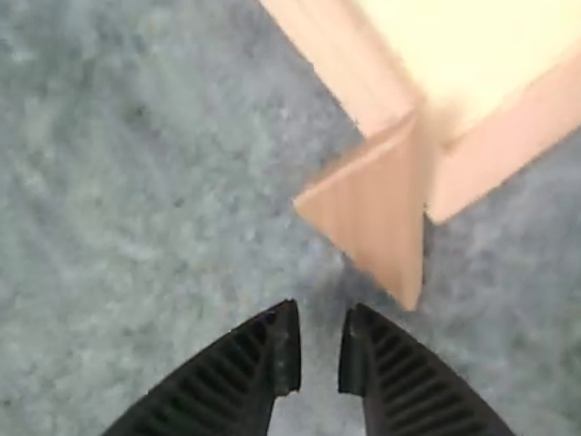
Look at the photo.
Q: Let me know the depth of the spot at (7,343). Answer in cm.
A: 13.8 cm
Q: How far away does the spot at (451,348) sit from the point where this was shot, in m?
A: 0.131 m
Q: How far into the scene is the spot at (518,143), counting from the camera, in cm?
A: 10.6 cm
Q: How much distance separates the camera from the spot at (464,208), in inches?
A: 4.7 in
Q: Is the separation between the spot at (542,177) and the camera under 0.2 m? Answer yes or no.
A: yes
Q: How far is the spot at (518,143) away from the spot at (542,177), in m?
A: 0.015 m
